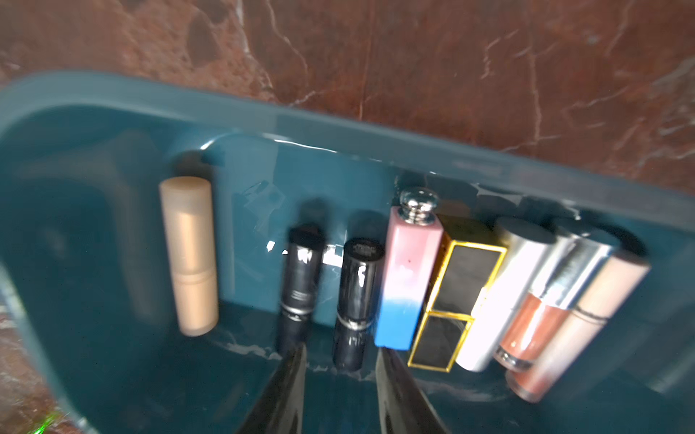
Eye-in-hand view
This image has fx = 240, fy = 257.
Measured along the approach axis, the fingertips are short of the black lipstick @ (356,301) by 27 millimeters.
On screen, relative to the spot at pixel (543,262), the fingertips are lower.
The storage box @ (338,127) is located 83 millimeters from the end effector's fingertips.
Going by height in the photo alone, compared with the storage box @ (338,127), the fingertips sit lower.
